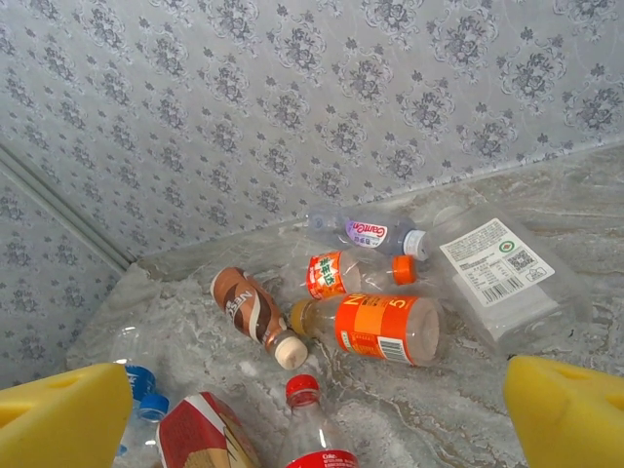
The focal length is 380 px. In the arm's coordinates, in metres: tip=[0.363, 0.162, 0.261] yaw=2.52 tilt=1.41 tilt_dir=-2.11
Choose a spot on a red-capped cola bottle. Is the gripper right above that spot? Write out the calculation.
Red-capped cola bottle: at (307, 429)
Spot straight below the gripper: below the image
Gap right in the image ≈ -0.111 m
Gap up in the image ≈ 0.105 m
Image right, in the arm's axes = (cos(yaw), sin(yaw)) = (cos(2.52), sin(2.52)) = (-0.813, 0.582)
Image up, in the arm's axes = (-sin(yaw), cos(yaw)) = (-0.582, -0.813)
Move = gap right * image right + gap up * image up = -0.111 * (-0.813, 0.582) + 0.105 * (-0.582, -0.813) = (0.029, -0.150) m
New position = tip + move = (0.363, 0.162) + (0.029, -0.150) = (0.392, 0.012) m
Distance to move = sqrt(0.029^2 + (-0.150)^2) = 0.153 m
Lined up (within 0.02 m)? 0.153 >= 0.02, so no
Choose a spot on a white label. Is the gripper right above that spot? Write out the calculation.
White label: at (497, 263)
Spot straight below the gripper: below the image
Gap right in the image ≈ 0.080 m
Gap up in the image ≈ 0.192 m
Image right, in the arm's axes = (cos(yaw), sin(yaw)) = (cos(2.52), sin(2.52)) = (-0.813, 0.582)
Image up, in the arm's axes = (-sin(yaw), cos(yaw)) = (-0.582, -0.813)
Move = gap right * image right + gap up * image up = 0.080 * (-0.813, 0.582) + 0.192 * (-0.582, -0.813) = (-0.177, -0.110) m
New position = tip + move = (0.363, 0.162) + (-0.177, -0.110) = (0.186, 0.052) m
Distance to move = sqrt((-0.177)^2 + (-0.110)^2) = 0.208 m
Lined up (within 0.02 m)? 0.208 >= 0.02, so no
